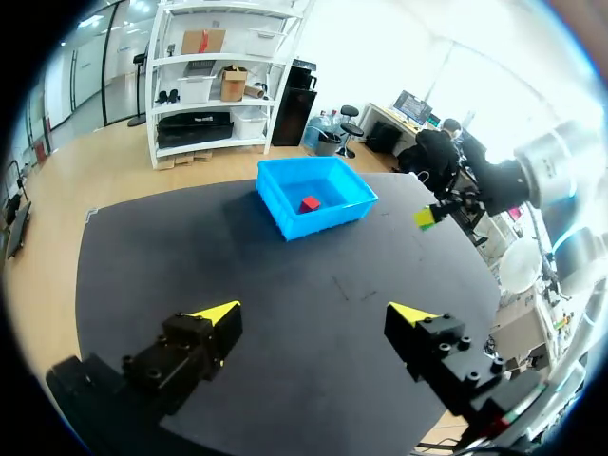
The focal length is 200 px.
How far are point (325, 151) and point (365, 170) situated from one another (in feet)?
1.75

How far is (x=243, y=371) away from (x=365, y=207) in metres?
0.40

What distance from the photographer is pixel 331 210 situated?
0.36 metres

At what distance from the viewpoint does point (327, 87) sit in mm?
1891

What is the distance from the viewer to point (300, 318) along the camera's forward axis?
28.6 cm

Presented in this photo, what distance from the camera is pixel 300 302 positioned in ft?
1.00

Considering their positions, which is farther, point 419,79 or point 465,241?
point 419,79

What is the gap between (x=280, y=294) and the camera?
0.30 m

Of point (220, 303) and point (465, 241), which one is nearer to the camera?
point (220, 303)

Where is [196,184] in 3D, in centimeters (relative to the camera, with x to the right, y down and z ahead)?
(-90.1, -36.9, 132.7)

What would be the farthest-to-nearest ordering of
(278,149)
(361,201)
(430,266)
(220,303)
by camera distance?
(278,149)
(430,266)
(361,201)
(220,303)

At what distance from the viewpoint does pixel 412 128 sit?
2095 mm

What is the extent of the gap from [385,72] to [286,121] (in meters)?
1.64

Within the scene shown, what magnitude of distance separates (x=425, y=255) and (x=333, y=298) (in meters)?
0.31

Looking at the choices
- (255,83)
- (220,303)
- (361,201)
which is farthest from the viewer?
(255,83)

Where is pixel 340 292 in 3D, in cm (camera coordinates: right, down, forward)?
(4.8, 10.4, 33.6)

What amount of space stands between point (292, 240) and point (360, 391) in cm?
29.5

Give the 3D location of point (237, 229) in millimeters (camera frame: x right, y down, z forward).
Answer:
(-139, -6, 355)

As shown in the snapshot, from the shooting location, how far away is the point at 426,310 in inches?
14.23

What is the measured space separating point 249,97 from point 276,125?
491mm

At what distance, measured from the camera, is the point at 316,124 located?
2016 millimetres

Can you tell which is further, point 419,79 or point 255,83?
point 419,79

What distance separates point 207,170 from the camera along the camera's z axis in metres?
1.45
